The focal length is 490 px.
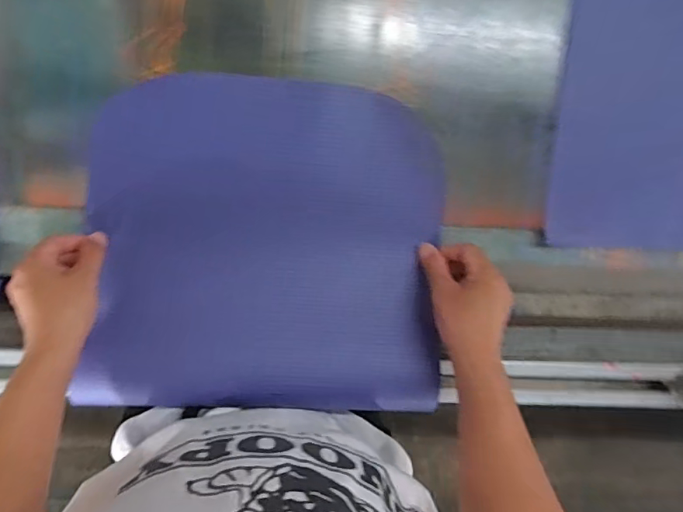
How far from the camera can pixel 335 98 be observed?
52.7 cm

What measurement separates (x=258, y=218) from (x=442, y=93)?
0.243m

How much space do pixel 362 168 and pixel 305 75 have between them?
0.116 m

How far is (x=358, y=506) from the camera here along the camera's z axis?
352 millimetres

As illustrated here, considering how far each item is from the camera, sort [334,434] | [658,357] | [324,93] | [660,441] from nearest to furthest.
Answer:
[334,434] < [324,93] < [658,357] < [660,441]

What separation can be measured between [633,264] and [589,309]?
0.979 meters

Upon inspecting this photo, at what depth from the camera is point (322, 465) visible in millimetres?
373

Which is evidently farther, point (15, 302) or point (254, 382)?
point (254, 382)

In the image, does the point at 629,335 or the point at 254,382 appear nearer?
the point at 254,382

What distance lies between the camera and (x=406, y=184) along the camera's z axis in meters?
0.551

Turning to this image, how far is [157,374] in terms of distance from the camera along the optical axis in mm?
511

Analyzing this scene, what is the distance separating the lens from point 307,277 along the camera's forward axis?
55.8cm

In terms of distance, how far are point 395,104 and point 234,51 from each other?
7.07 inches

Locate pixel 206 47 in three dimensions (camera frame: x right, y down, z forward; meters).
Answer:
(-0.142, -0.219, 0.502)

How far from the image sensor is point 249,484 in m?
0.328

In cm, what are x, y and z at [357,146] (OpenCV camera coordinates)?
(1.7, -12.0, 54.0)

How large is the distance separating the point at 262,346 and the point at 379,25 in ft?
1.203

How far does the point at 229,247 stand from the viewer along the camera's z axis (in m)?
0.545

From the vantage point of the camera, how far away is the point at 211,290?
0.541 metres

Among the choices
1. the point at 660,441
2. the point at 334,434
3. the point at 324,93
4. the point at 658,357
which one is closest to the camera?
the point at 334,434

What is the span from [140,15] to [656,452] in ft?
5.660

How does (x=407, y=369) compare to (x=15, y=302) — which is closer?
(x=15, y=302)

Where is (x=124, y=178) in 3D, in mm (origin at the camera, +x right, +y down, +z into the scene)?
(-230, -83, 500)
